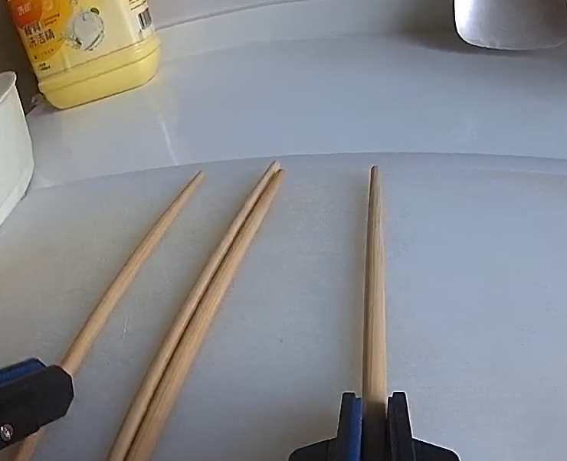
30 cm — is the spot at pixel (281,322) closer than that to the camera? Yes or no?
Yes.
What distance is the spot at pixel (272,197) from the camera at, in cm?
It's 22 cm away.
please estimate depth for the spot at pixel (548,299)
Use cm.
Around 14 cm.
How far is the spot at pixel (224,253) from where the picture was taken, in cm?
Depth: 19 cm.
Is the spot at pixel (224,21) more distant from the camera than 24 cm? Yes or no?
Yes.
